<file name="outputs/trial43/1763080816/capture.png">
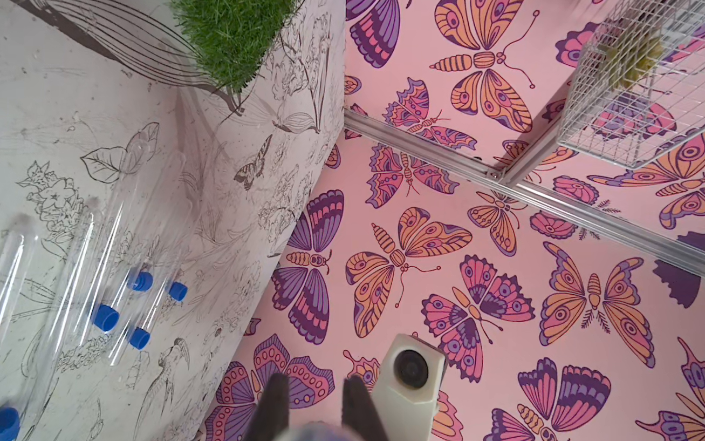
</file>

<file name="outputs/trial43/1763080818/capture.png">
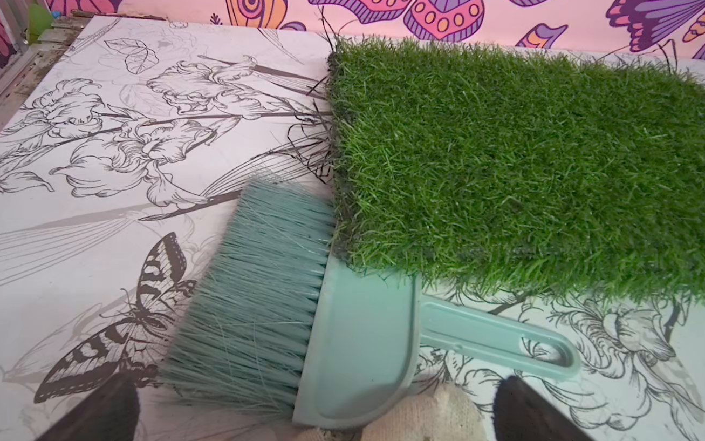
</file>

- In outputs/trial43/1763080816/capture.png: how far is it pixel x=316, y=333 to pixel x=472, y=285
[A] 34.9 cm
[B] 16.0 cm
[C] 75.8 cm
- A
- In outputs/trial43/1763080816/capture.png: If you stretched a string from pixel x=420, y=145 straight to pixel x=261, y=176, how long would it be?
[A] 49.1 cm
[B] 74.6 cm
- A
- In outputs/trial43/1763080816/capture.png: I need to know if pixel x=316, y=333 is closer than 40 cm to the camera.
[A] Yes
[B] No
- B
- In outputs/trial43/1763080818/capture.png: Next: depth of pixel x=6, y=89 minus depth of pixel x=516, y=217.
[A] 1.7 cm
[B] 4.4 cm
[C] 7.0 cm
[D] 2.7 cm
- C
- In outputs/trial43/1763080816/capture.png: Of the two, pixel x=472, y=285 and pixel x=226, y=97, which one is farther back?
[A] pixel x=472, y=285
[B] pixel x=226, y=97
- A
